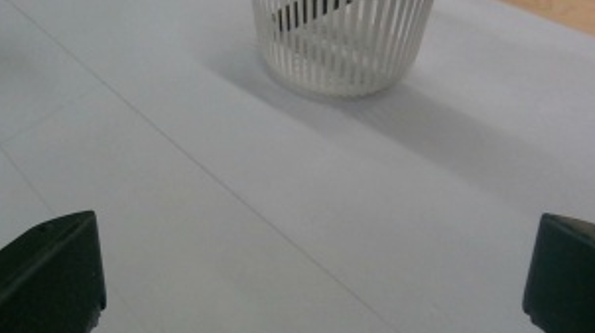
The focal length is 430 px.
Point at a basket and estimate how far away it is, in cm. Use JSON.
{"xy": [341, 30], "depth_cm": 26.6}
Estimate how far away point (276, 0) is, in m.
0.28
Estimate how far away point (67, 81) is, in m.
0.35
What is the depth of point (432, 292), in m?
0.23
